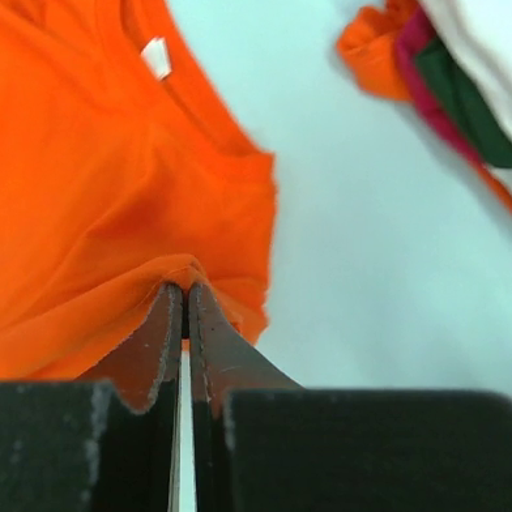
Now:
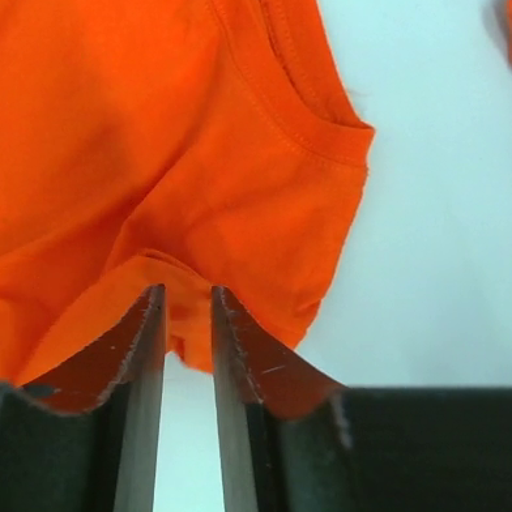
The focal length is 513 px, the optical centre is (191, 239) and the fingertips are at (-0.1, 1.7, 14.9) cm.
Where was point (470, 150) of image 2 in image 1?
[350, 156]
